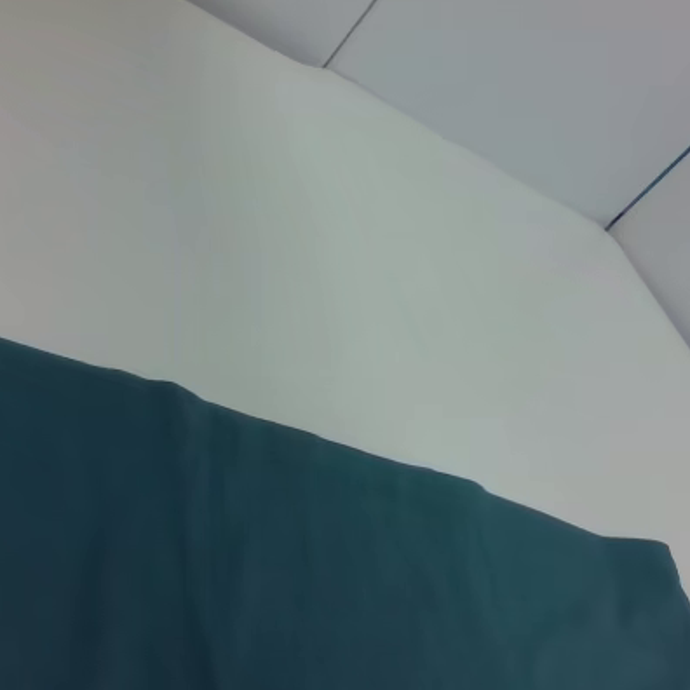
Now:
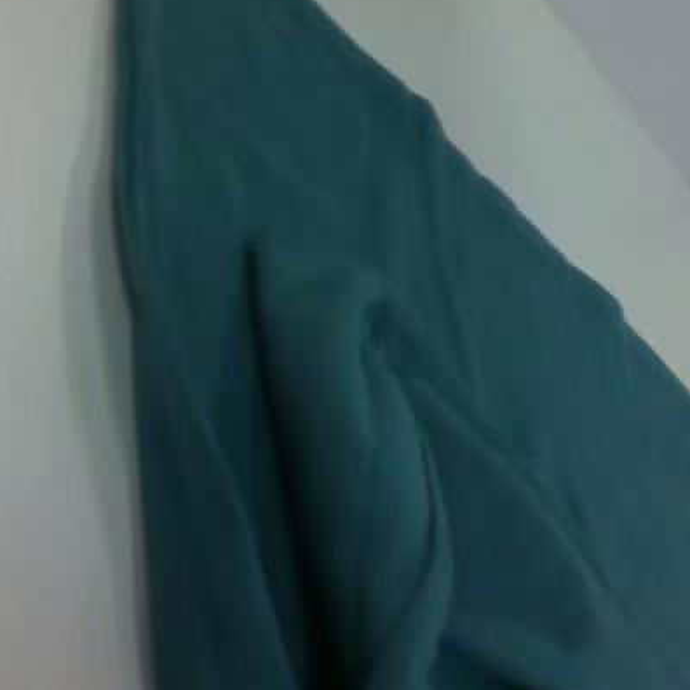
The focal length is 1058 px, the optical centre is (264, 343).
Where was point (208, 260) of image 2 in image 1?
out of view
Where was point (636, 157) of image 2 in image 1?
[511, 226]
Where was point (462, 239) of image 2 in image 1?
[231, 542]
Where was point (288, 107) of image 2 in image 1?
out of view
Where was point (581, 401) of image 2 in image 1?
[427, 664]
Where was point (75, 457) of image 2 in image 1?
out of view
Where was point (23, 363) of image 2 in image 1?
out of view
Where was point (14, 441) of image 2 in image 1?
out of view
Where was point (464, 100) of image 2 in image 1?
[246, 312]
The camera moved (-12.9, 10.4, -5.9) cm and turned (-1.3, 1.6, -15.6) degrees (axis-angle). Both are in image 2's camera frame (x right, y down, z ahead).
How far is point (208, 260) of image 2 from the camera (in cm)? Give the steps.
Same point in image 1: out of view, so can't triangulate
Depth ≈ 29.2 cm
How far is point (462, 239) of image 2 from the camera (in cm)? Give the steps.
Same point in image 1: (231, 542)
Lens distortion: small
Without the rotation = (231, 542) rotated by (1.3, -1.6, 15.6) degrees = (153, 498)
Disparity in x = 153 − 462 = -309 px
Pixels from centre = 153 − 264 = -111 px
Depth = (focal length × move right − pixels from centre × move ahead) / disparity = (1058 × (-12.9) − (-111) × (-5.9)) / (-309) = (-13648.2 − 654.9) / (-309) = -14303.1 / (-309) = 46.3 cm
